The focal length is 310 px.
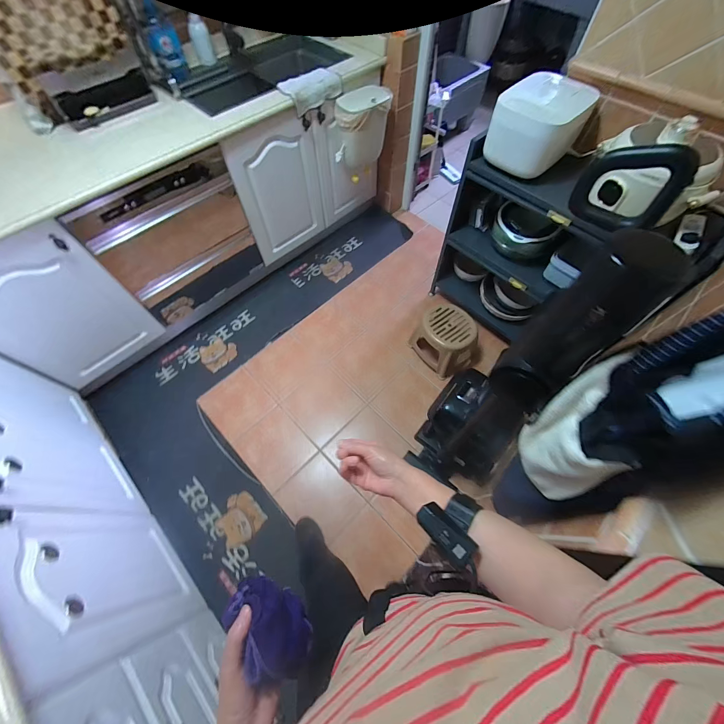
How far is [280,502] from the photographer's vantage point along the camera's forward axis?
124.9 centimetres

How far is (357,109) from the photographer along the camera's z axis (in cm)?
126.0

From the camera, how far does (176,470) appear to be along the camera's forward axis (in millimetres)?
1285

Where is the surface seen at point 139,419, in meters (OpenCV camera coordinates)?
(-0.988, 0.256, 1.380)

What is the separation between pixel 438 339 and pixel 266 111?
109.3cm

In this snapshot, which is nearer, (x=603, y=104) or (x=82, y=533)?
(x=82, y=533)

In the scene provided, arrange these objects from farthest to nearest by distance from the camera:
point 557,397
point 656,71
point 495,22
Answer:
point 495,22 > point 656,71 > point 557,397

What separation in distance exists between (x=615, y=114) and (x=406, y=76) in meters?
0.860

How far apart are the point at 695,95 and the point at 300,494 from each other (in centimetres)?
175.8

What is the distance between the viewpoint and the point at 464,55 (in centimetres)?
201.1

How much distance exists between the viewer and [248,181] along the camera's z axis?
1.284m

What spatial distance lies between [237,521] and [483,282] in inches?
57.48

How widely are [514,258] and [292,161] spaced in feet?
3.392

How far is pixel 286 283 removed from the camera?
1720mm

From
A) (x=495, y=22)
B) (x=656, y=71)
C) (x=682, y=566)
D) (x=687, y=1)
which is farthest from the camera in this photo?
(x=495, y=22)

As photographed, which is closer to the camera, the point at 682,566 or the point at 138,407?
the point at 682,566

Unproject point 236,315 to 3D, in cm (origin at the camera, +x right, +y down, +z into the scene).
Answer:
(-65.5, -24.1, 162.4)

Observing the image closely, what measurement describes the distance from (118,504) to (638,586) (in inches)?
51.05

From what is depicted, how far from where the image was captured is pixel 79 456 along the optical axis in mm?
1015

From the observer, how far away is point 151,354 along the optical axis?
152.8cm

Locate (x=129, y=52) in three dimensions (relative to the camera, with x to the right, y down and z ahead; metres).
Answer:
(-0.787, -1.044, 1.050)

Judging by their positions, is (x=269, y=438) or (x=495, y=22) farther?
(x=495, y=22)

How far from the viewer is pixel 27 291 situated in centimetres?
99.7
